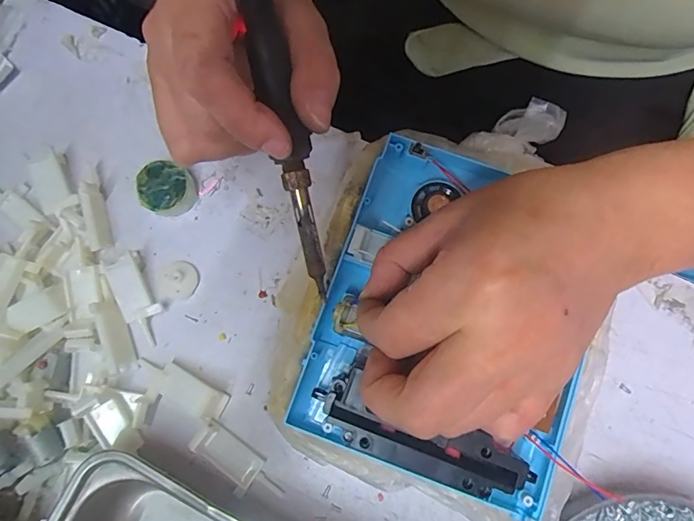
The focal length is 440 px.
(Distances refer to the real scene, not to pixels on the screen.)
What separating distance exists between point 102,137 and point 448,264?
251 millimetres

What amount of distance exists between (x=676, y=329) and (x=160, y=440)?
1.035ft

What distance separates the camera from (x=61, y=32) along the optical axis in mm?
305

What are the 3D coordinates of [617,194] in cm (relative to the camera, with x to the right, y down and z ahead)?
(10.6, -2.6, 17.2)

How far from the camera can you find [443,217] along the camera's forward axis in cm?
19.3

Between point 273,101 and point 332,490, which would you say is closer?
point 273,101

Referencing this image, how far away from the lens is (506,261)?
0.151m

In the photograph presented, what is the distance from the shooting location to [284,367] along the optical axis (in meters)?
0.230

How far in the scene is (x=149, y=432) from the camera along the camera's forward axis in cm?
26.0

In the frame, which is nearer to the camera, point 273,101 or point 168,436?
point 273,101

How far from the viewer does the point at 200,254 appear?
0.911 ft

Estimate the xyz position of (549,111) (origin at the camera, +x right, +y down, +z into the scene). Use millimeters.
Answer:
(112, -82, 242)

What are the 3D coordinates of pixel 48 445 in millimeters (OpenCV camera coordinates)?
(-162, 100, 238)

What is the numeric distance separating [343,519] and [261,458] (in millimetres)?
58

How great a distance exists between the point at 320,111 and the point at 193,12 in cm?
5.8

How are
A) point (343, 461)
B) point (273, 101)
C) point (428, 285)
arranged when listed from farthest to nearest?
point (343, 461), point (273, 101), point (428, 285)

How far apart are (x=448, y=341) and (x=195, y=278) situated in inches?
6.85

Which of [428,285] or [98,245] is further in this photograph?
[98,245]

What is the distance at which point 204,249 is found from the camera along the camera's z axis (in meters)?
0.278

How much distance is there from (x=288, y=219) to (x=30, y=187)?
0.171 metres

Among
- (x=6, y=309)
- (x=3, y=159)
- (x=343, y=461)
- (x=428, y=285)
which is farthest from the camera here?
(x=3, y=159)

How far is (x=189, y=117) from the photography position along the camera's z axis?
0.611 feet

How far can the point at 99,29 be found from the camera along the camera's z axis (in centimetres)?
30.3
